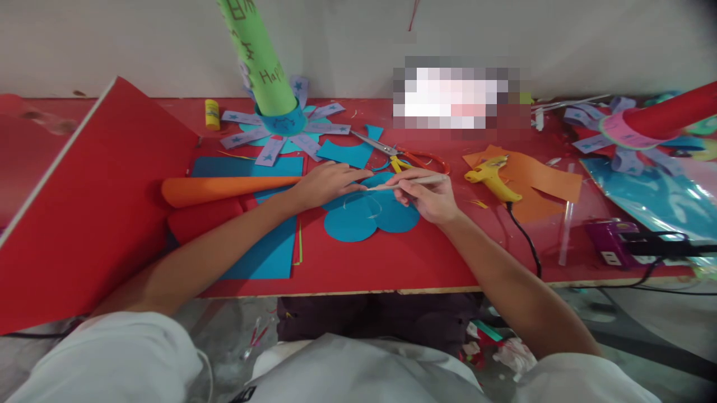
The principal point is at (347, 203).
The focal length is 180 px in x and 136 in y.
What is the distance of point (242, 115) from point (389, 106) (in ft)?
1.142

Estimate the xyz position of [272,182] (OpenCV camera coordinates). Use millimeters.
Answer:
(-138, -52, 325)

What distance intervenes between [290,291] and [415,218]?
26.2 cm

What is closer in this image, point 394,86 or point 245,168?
point 245,168

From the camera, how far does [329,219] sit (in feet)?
1.047

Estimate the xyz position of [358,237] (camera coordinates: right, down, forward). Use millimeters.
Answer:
(18, 76, 305)

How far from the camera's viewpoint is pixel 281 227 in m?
0.310

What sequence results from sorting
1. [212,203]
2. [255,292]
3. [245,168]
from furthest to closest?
[245,168]
[212,203]
[255,292]

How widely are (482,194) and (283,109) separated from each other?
1.442 feet

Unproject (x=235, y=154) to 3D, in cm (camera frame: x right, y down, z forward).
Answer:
(-23.3, -13.6, 36.9)

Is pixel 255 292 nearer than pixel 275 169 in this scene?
Yes

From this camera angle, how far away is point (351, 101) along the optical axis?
44.0 cm

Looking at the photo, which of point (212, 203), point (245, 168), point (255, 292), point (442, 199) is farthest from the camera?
point (245, 168)

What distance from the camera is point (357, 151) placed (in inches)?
14.83

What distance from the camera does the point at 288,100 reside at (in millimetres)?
320

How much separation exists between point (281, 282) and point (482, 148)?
53.3cm

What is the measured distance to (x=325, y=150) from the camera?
371 millimetres

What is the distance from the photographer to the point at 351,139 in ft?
1.278

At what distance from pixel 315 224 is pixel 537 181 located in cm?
46.2

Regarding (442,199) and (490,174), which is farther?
(490,174)

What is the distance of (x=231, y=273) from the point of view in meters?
0.277

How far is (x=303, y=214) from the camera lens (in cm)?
32.4

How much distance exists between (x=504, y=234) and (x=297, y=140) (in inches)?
18.75
